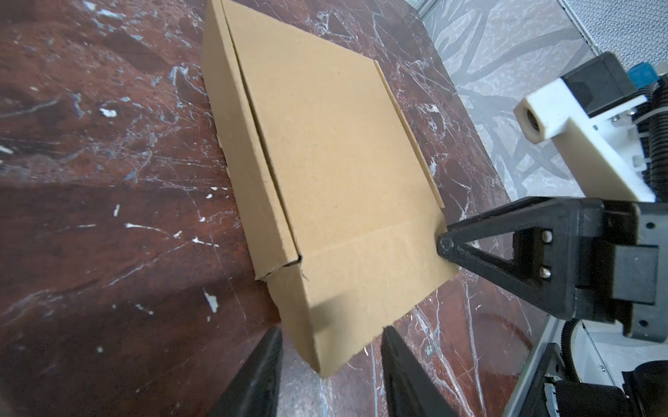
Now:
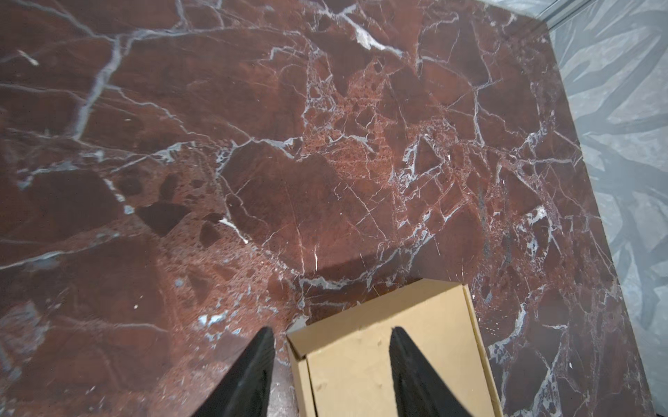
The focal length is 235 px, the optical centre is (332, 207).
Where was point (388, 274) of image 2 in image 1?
hidden
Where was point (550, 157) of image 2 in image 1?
[434, 81]
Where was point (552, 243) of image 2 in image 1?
[447, 131]
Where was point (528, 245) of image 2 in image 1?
[429, 123]
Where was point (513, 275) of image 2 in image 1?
[421, 135]
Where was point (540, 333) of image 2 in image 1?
[450, 183]
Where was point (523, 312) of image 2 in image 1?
[434, 163]
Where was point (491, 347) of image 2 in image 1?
hidden
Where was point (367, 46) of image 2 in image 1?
out of view
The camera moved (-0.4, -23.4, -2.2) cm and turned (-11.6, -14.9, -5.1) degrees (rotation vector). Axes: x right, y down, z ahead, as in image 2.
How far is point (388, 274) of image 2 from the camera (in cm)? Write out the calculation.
Same point in image 1: hidden, so can't triangulate
Estimated depth ~ 23.4 cm
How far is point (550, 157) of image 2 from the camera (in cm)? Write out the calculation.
Same point in image 1: (434, 81)
Lens distortion: small, but non-square pixels can throw off triangulation
Estimated depth ~ 38.3 cm
